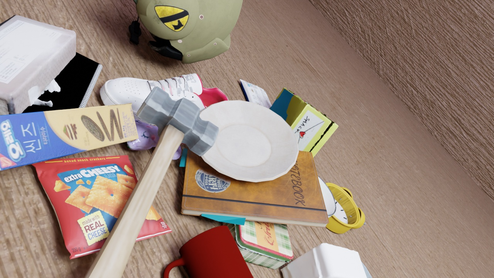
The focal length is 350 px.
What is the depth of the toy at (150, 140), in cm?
57.6
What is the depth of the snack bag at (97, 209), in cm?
44.7
